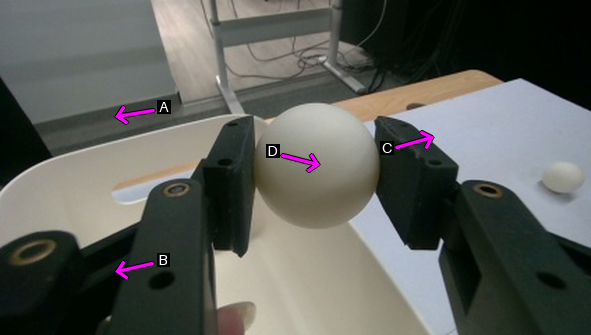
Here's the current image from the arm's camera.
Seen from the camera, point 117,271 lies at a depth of 6.8 cm.
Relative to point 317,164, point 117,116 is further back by 152.1 cm.
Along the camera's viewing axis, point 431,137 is 47.0 cm out.
